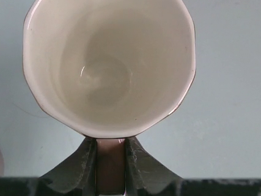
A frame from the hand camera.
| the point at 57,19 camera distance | 5 inches |
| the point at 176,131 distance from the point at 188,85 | 7 inches |
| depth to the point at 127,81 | 7 inches |
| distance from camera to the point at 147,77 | 6 inches |
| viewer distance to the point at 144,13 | 5 inches |
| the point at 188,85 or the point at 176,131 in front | The point at 188,85 |
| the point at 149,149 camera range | 11 inches |
